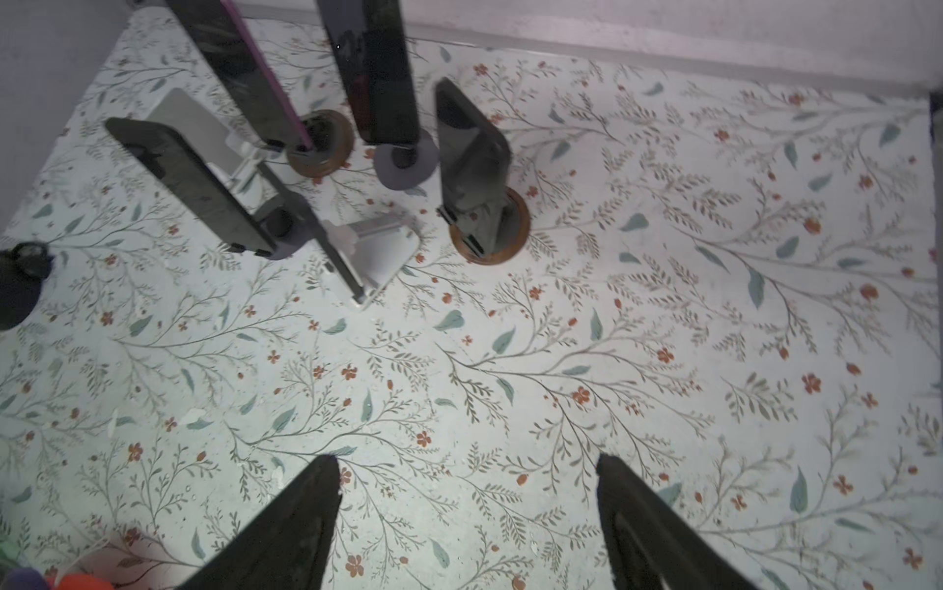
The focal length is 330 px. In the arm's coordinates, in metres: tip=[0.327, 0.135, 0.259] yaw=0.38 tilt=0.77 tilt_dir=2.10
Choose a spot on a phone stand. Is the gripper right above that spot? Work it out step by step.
Phone stand: at (404, 164)
Where the gripper would land: (500, 415)
Error right in the image ≈ -0.109 m
Error up in the image ≈ 0.273 m
Image right, in the arm's axes = (cos(yaw), sin(yaw)) = (cos(0.38), sin(0.38)) = (0.929, 0.371)
Image up, in the arm's axes = (-sin(yaw), cos(yaw)) = (-0.371, 0.929)
Move = error right × image right + error up × image up = -0.109 × (0.929, 0.371) + 0.273 × (-0.371, 0.929) = (-0.203, 0.213) m
New position = tip + move = (0.327, 0.135) + (-0.203, 0.213) = (0.124, 0.348) m
Distance to move = √((-0.203)² + 0.213²) = 0.294 m
Lined up (within 0.02 m)? 0.294 ≥ 0.02, so no
